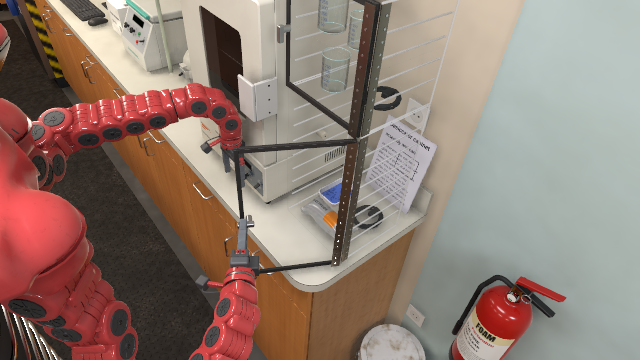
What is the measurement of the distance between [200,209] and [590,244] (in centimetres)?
146.4

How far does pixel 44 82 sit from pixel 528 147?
423.2cm

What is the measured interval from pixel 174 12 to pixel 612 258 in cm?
193.9

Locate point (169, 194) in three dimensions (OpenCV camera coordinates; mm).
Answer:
(-811, 78, 2256)

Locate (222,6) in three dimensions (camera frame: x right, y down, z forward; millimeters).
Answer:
(-257, -457, 1103)

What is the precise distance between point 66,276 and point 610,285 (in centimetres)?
118.8

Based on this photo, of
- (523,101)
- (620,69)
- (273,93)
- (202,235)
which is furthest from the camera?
(202,235)

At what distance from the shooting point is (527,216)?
1145 mm

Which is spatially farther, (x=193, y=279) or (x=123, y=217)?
(x=123, y=217)

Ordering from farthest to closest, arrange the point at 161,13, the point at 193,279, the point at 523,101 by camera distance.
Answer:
the point at 193,279 > the point at 161,13 > the point at 523,101

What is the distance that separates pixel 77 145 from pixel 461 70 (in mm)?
1023

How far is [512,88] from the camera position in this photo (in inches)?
40.61

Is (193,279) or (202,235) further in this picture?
(193,279)

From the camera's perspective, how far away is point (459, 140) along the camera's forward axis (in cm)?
122.7

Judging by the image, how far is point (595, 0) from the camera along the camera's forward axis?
824mm

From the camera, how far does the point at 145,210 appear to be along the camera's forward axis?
2.801 metres

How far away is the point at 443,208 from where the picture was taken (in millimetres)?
1392

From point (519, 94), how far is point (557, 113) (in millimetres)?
99

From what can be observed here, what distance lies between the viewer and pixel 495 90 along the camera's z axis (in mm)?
1069

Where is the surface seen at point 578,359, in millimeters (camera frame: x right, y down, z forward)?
(744, 516, 1204)

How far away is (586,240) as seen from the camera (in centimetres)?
104.0

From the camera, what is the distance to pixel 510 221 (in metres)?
1.196

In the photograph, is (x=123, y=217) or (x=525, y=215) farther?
(x=123, y=217)
